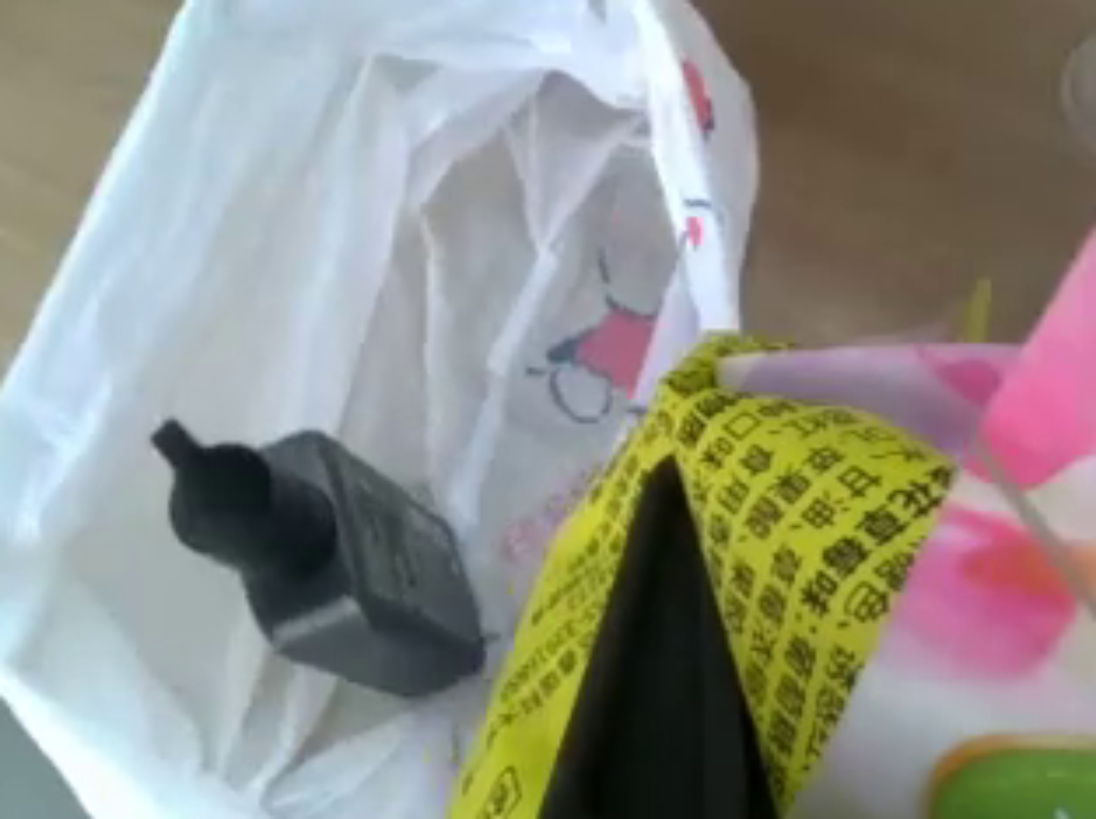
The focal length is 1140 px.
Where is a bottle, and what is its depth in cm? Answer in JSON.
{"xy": [288, 512], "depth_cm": 30.2}
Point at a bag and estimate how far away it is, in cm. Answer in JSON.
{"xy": [407, 253], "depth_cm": 43.5}
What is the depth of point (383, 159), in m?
0.424
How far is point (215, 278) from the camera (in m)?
0.382
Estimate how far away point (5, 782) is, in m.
1.231
